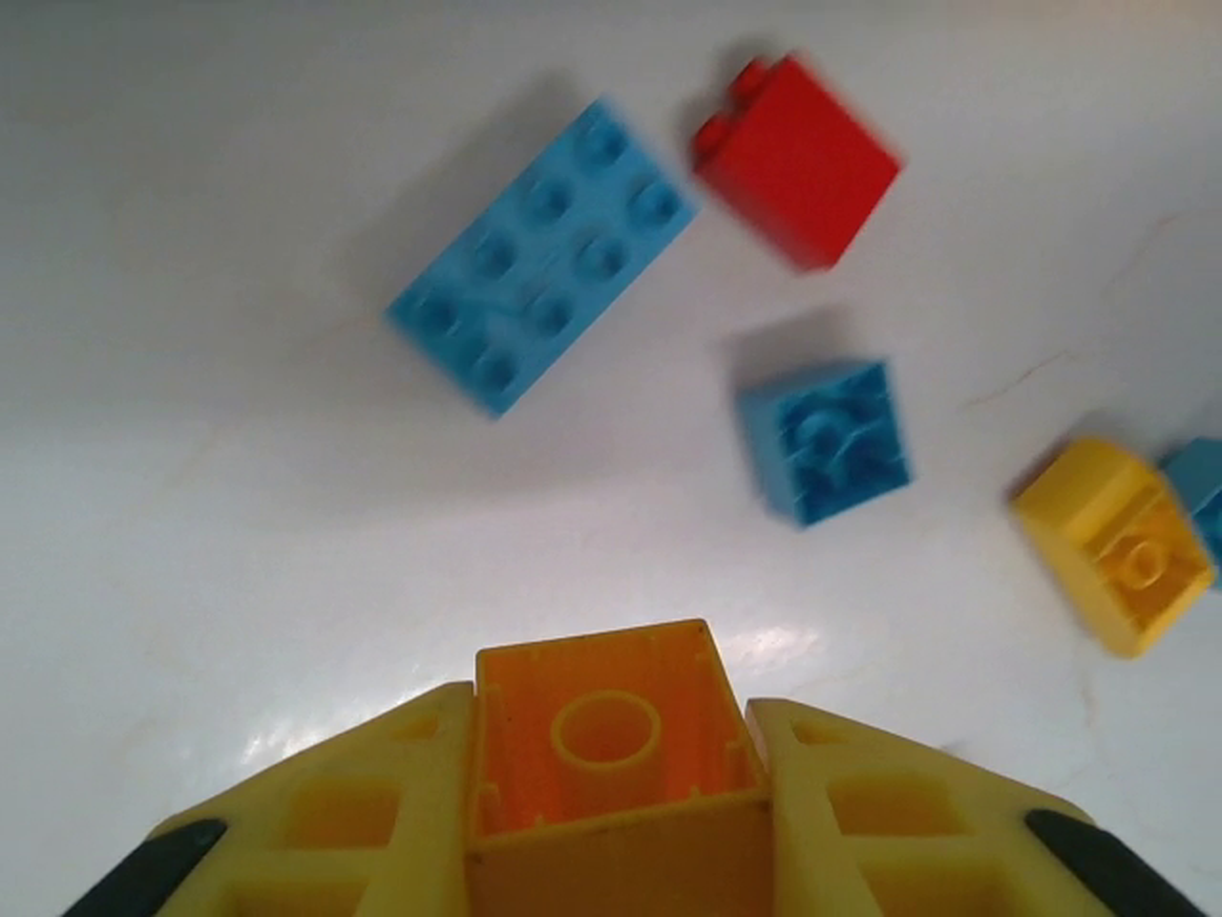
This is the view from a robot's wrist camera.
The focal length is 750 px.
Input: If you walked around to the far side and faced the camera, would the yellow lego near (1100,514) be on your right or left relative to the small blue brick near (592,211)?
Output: left
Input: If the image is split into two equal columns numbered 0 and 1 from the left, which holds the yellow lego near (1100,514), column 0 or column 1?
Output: column 1
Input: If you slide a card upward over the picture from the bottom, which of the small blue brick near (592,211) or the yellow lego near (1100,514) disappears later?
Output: the small blue brick
